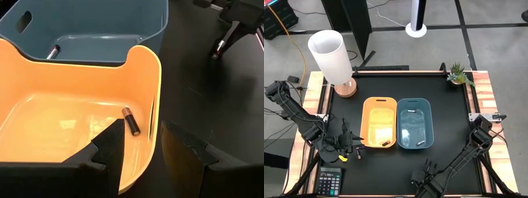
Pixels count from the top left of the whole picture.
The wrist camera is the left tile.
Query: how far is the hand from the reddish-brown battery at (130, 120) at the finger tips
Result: 189 millimetres in a straight line.
